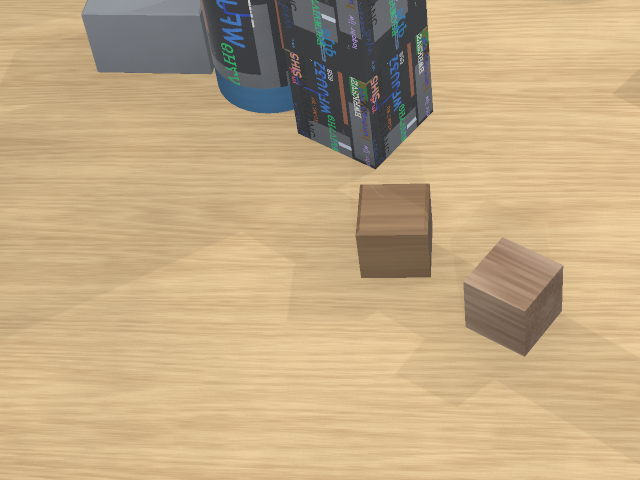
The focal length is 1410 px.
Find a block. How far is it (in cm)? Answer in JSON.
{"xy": [513, 296], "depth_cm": 52.4}
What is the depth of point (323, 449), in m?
0.519
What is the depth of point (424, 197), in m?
0.561
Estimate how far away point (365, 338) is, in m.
0.552
